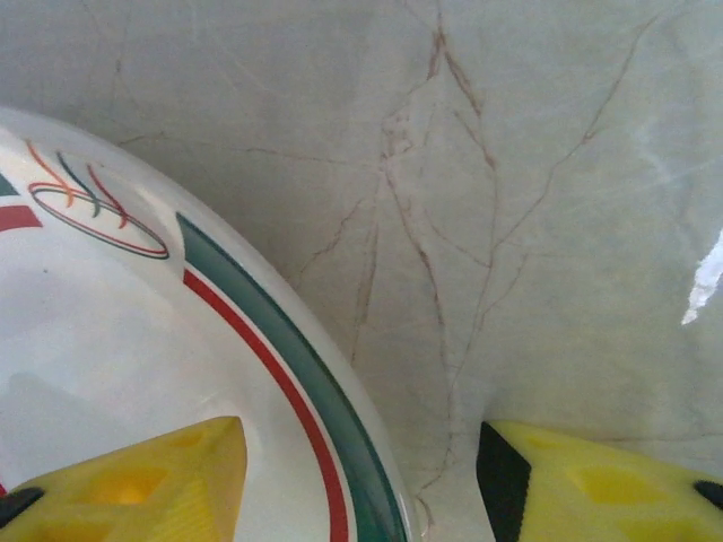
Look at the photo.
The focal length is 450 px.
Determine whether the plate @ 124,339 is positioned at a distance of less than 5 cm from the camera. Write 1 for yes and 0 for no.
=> 0
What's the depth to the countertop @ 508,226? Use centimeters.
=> Looks like 7.3 cm.
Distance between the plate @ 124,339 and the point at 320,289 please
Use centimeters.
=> Straight line: 5.4 cm.
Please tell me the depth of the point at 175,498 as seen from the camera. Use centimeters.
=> Approximately 6.1 cm.
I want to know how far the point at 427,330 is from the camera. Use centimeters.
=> Estimated at 8.5 cm.
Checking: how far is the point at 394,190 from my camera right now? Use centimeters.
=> Roughly 7.7 cm.
